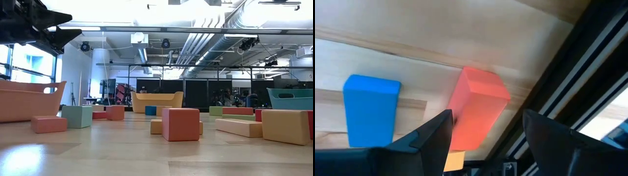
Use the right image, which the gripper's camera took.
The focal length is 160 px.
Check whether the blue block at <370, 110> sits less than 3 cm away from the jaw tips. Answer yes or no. no
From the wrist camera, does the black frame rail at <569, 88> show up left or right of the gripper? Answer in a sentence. To center on the black frame rail at <569, 88>, the arm must translate right.
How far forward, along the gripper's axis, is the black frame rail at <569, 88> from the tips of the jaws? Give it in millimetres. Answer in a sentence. Moving straight along its axis, the tool tip reaches the level of the black frame rail at <569, 88> after 21 mm.
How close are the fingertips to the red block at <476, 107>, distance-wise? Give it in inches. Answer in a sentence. The separation between the fingertips and the red block at <476, 107> measures 0.5 in.
